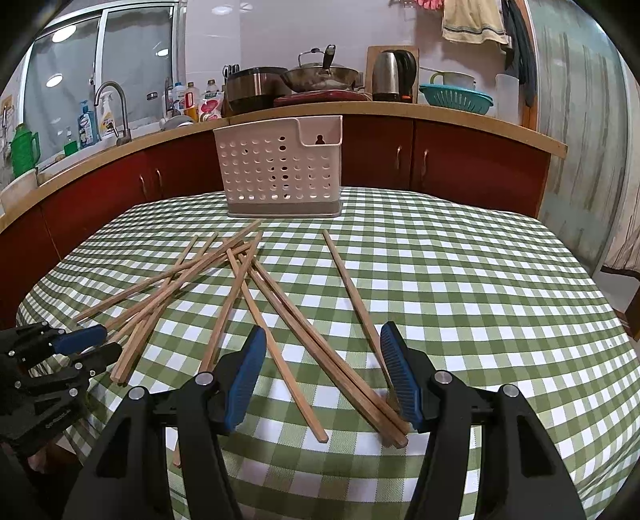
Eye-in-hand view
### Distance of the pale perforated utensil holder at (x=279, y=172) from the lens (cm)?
31.1 cm

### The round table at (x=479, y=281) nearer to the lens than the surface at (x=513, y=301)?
no

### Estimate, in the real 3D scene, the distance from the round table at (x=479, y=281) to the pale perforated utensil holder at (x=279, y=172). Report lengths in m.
0.278 m

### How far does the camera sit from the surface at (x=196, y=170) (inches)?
30.2 in

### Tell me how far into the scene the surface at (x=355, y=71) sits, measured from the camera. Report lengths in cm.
72.7 cm

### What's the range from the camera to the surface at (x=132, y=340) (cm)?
15.5 cm

